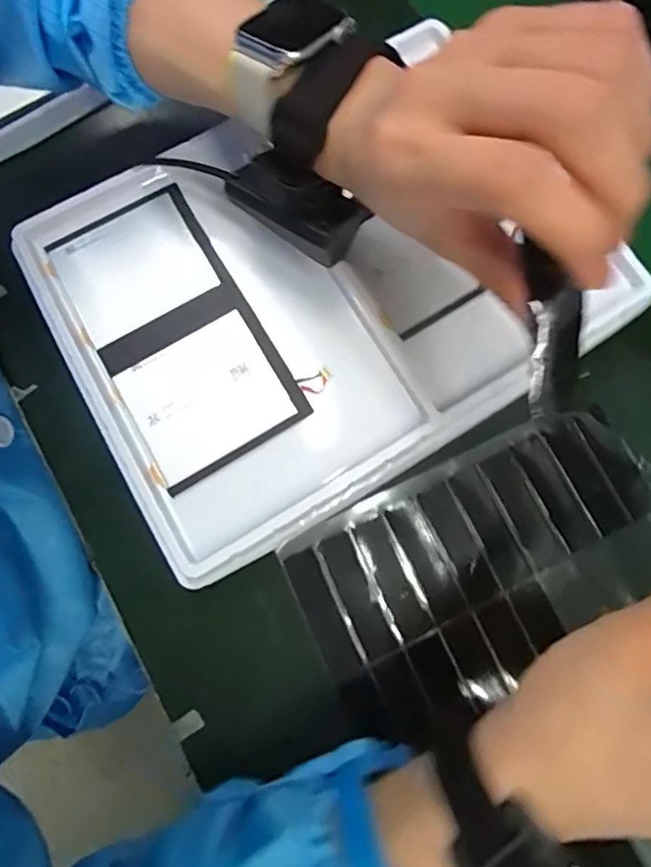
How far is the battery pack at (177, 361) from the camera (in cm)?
32.9
